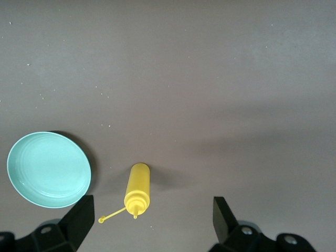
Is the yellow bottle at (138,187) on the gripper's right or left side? Left.
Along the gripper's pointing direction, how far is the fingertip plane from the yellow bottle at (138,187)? 0.212 meters.
